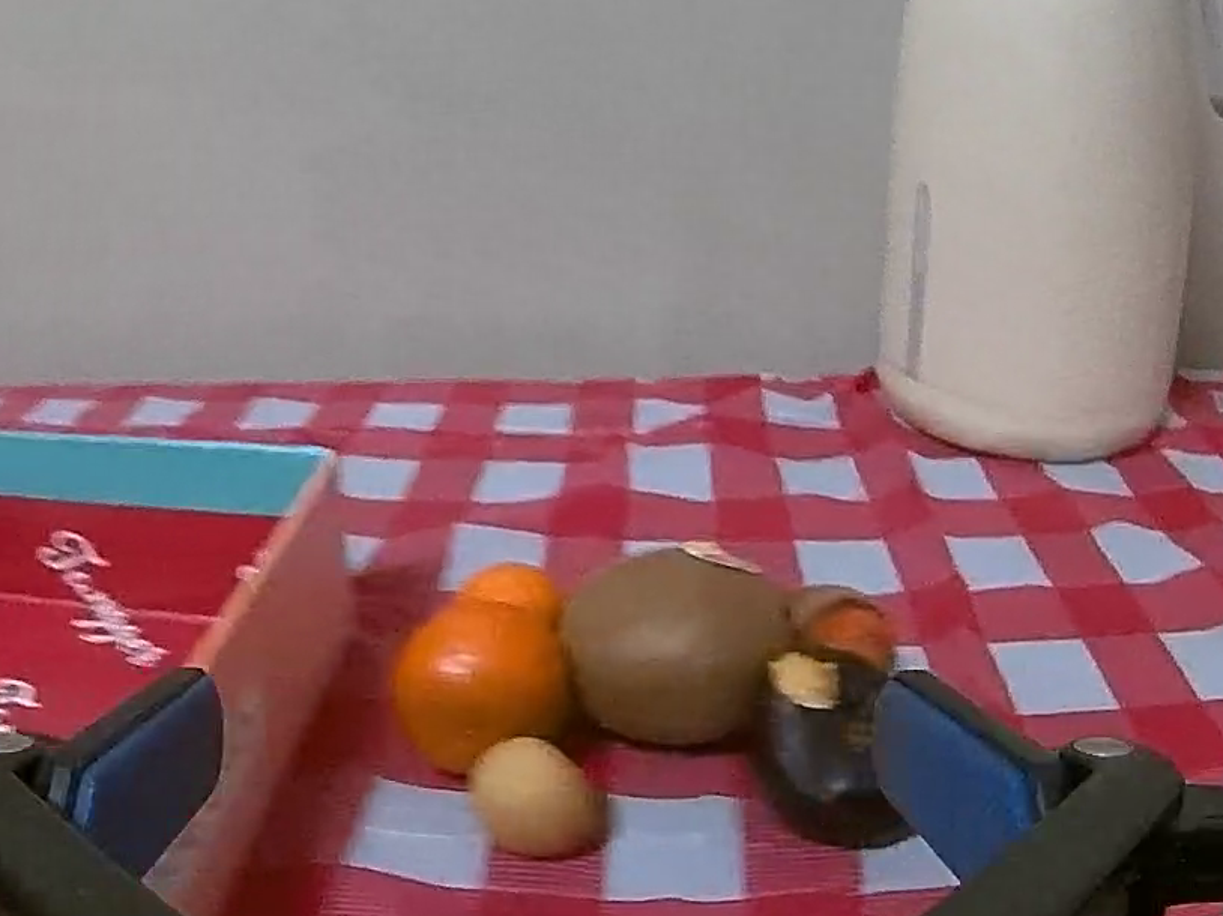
Operator: 4.2 centimeters wide hole, the brown kiwi at 672,634 pass or not
(A) Yes
(B) No
Robot: (B)
